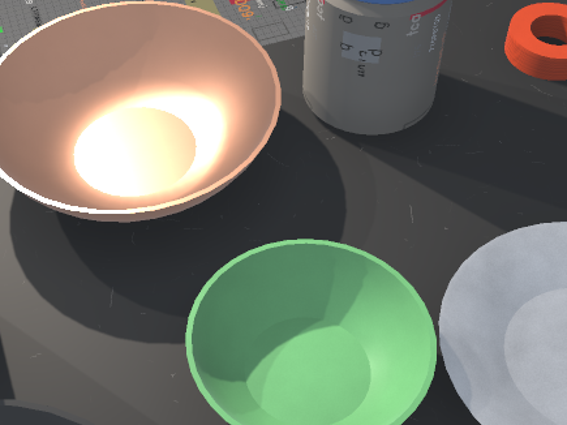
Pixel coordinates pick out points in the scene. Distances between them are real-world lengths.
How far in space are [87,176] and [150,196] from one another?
0.044 m

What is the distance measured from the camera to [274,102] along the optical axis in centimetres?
57.0

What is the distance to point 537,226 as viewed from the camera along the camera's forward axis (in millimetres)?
553

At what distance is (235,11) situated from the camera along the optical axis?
6.124 feet

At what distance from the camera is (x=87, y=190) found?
582 mm

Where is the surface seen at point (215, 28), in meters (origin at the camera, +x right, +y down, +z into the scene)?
(-0.044, -0.121, 0.620)

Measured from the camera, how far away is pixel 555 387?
0.503m

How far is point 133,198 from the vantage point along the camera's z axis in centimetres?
57.9

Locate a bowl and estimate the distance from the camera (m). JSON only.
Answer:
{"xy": [310, 346], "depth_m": 0.515}

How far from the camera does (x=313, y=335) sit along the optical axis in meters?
0.519

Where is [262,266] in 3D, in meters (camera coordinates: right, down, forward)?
(-0.012, 0.029, 0.519)

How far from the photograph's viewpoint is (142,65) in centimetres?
63.8
